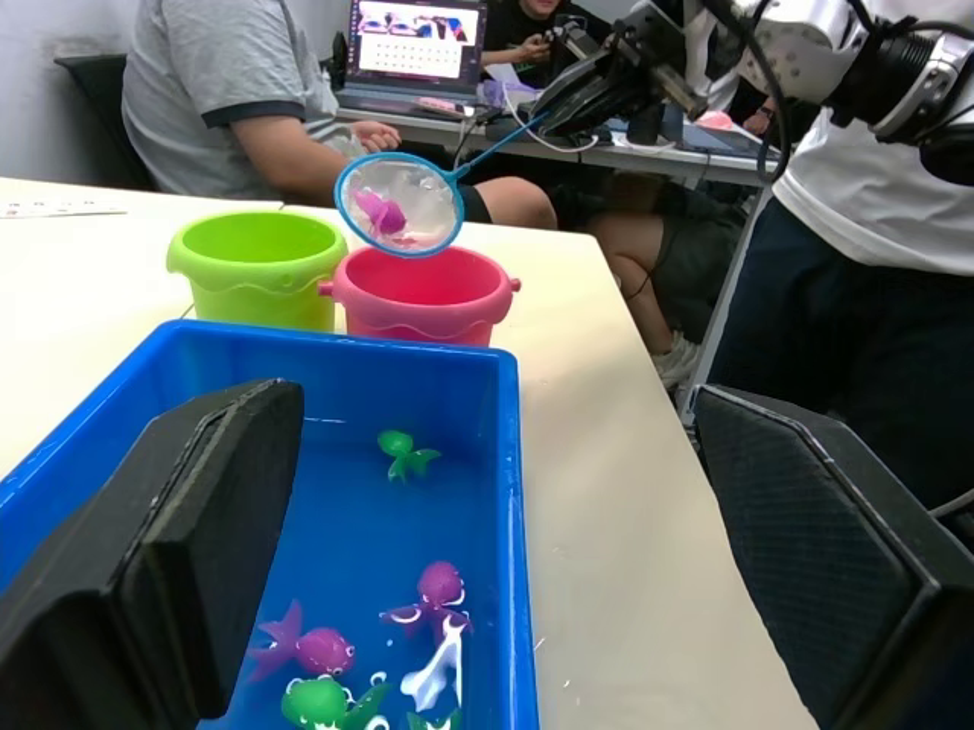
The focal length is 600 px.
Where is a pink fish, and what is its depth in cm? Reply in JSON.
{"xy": [323, 650], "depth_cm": 22.9}
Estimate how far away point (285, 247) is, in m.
0.437
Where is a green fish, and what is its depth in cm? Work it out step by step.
Position in the image: (393, 441)
Endpoints: (380, 446), (425, 472)
Apparent size = √((425 − 380)² + (472 − 446)²) = 52 px
True size ≈ 2.9 cm
Depth = focal length × true size ÷ apparent size = 600 × 2.9 ÷ 52 = 33.5 cm
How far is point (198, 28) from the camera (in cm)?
85.3
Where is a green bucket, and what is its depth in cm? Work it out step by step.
Position in the image: (238, 288)
Endpoints: (167, 257), (332, 274)
Apparent size = √((332 − 167)² + (274 − 257)²) = 166 px
True size ≈ 10.4 cm
Depth = focal length × true size ÷ apparent size = 600 × 10.4 ÷ 166 = 37.6 cm
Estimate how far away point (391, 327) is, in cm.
35.0
